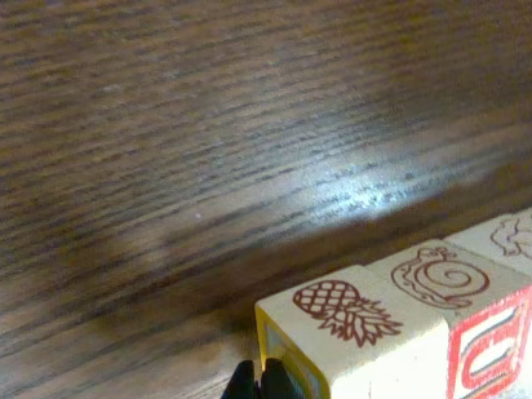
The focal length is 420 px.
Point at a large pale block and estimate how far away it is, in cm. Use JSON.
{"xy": [459, 284], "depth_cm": 9.9}
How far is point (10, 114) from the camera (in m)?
0.065
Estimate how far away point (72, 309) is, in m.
0.080
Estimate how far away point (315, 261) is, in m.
0.104
